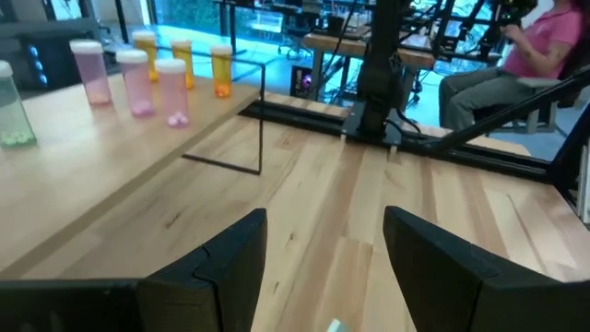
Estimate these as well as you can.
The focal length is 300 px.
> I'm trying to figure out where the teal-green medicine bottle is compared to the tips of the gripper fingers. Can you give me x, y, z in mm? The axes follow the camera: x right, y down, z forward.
(-233, -44, 125)
